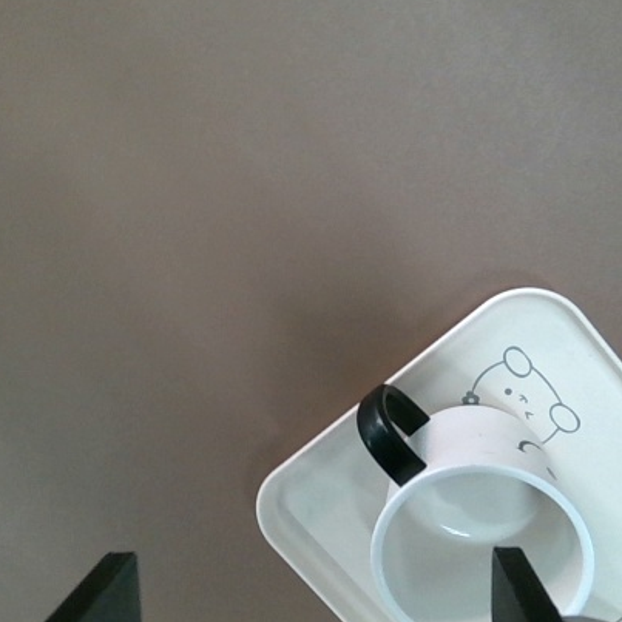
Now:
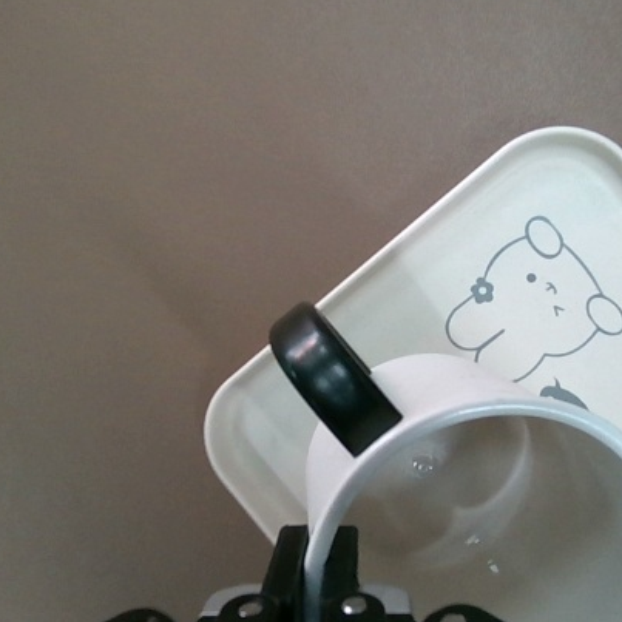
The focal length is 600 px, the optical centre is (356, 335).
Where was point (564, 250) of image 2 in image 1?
[532, 372]
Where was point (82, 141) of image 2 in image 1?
[145, 281]
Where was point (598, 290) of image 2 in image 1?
[558, 401]
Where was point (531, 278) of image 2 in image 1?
[508, 391]
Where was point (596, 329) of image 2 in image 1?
[557, 428]
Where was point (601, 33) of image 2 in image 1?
[560, 212]
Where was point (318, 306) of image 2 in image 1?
[346, 415]
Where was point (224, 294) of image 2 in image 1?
[267, 400]
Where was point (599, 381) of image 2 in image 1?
[560, 466]
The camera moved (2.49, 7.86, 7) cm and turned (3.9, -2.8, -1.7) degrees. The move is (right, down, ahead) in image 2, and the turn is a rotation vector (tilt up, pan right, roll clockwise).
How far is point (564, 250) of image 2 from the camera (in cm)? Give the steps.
Match in image 1: (532, 372)
Lens distortion: small
With the camera's turn undone = (532, 372) rotated by (-3.9, 2.8, 1.7) degrees = (564, 420)
Disparity in y = 420 - 250 = 170 px
Pixels from centre = 420 - 335 = 85 px
Depth = (focal length × move down - pixels from centre × move ahead) / disparity = (600 × 7.86 - 85 × 7) / 170 = (4716 - 595) / 170 = 4121 / 170 = 24.2 cm
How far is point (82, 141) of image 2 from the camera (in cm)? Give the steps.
Match in image 1: (145, 281)
Lens distortion: small
With the camera's turn undone = (145, 281) rotated by (-3.9, 2.8, 1.7) degrees = (179, 317)
Disparity in y = 317 - 141 = 176 px
Pixels from centre = 317 - 335 = -18 px
Depth = (focal length × move down - pixels from centre × move ahead) / disparity = (600 × 7.86 - (-18) × 7) / 176 = (4716 - (-126)) / 176 = 4842 / 176 = 27.5 cm
